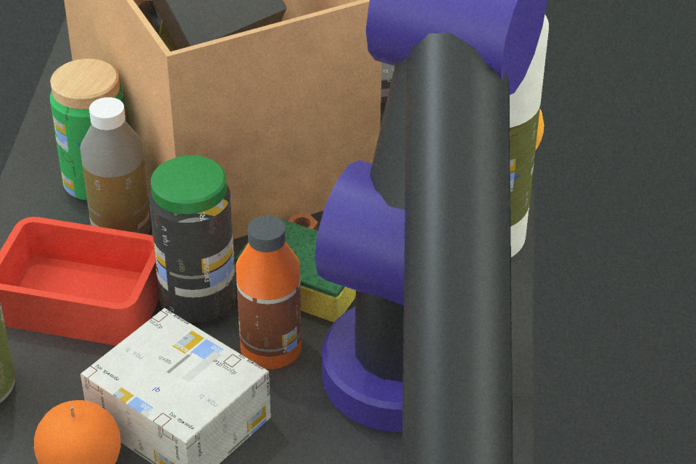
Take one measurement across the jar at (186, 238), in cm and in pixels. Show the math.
True span ≈ 6.5 cm
Edges: (153, 241), (232, 236)
Span in pixels = √((232 − 153)² + (241 − 236)²) = 79 px
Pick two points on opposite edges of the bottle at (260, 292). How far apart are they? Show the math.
True span ≈ 5.1 cm
Edges: (237, 293), (300, 291)
Span in pixels = √((300 − 237)² + (293 − 291)²) = 63 px
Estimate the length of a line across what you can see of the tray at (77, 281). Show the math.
True span ≈ 10.6 cm
Edges: (69, 337), (87, 224)
Span in pixels = √((87 − 69)² + (337 − 224)²) = 114 px
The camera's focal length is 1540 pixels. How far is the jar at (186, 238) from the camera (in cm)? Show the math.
Depth = focal length × true span ÷ span in pixels = 1540 × 6.5 ÷ 79 = 126.7 cm
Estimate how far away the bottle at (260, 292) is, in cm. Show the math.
Depth = focal length × true span ÷ span in pixels = 1540 × 5.1 ÷ 63 = 124.7 cm
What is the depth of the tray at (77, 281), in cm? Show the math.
Depth = focal length × true span ÷ span in pixels = 1540 × 10.6 ÷ 114 = 143.2 cm
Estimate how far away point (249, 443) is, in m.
1.24
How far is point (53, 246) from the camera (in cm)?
139.0
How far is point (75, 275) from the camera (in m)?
1.38
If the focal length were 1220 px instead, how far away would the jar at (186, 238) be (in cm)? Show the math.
Depth = focal length × true span ÷ span in pixels = 1220 × 6.5 ÷ 79 = 100.4 cm
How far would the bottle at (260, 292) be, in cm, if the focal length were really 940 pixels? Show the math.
Depth = focal length × true span ÷ span in pixels = 940 × 5.1 ÷ 63 = 76.1 cm
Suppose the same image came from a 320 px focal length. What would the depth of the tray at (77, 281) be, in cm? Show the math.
Depth = focal length × true span ÷ span in pixels = 320 × 10.6 ÷ 114 = 29.8 cm
